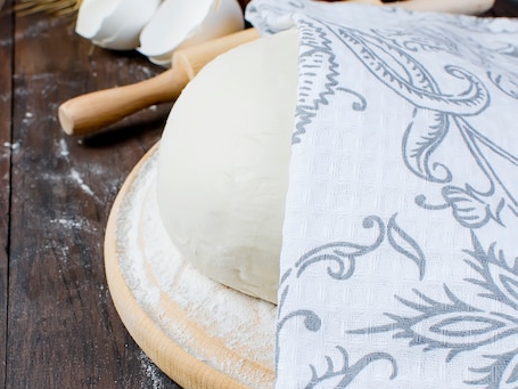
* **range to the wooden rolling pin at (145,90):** 24.8 inches
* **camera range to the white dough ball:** 18.2 inches
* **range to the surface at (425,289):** 16.5 inches
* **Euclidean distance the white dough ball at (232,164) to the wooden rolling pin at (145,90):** 7.2 inches
